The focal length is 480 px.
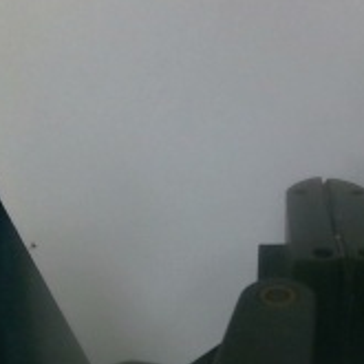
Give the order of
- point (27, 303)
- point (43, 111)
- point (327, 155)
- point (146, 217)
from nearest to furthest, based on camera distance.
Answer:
point (327, 155), point (146, 217), point (43, 111), point (27, 303)

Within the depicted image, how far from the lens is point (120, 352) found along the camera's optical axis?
0.14 m

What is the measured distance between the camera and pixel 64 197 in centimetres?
15.7

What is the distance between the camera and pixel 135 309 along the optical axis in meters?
0.14

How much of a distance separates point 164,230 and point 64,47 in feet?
0.25

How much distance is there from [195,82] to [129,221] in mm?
46

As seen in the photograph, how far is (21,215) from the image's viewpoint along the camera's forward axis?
0.531 feet

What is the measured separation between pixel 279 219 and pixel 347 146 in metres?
0.03

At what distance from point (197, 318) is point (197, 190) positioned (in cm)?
3.5

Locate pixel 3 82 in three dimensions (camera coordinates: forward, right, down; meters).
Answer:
(0.182, -0.060, -0.034)

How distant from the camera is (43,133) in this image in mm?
168

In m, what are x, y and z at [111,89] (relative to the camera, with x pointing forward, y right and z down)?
(0.161, -0.021, -0.029)

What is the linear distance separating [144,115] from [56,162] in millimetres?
33

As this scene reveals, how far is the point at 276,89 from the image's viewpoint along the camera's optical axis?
0.440 ft

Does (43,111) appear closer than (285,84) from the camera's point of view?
No

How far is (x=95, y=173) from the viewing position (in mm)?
155

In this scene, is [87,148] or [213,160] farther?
[87,148]

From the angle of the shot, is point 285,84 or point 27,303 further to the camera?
point 27,303

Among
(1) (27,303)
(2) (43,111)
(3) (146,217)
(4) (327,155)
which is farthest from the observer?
(1) (27,303)

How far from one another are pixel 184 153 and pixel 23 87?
69 mm

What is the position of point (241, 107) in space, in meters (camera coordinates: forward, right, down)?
(0.138, 0.017, -0.022)

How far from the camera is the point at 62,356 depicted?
0.21 m

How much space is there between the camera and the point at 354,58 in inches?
4.96
